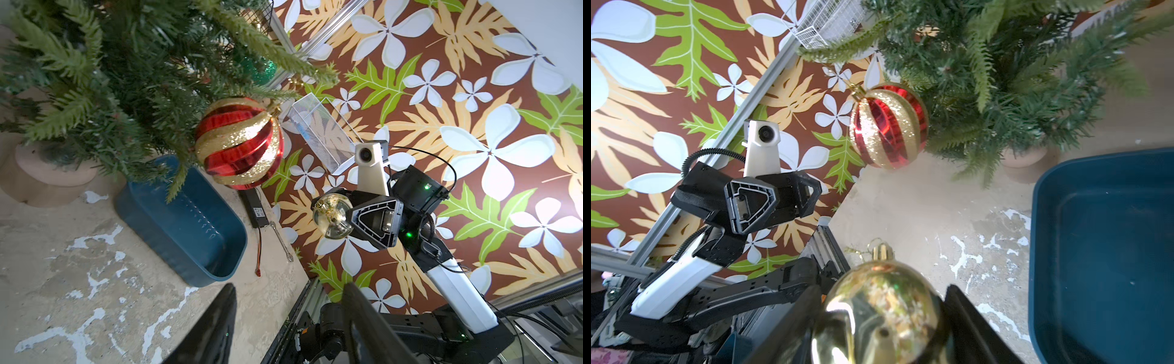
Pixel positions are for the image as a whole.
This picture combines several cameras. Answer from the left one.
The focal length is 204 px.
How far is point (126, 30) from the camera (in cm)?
15.3
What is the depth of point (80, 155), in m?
0.183
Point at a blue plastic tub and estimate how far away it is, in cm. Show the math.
Location: (189, 226)
Edges: (156, 253), (217, 192)
Size in the image = sqrt((217 - 156)^2 + (253 - 192)^2) = 86 px
Real size: about 16.6 cm
Distance = focal length * real size / size in the image = 204 * 16.6 / 86 = 39.4 cm
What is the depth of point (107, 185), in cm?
34.7
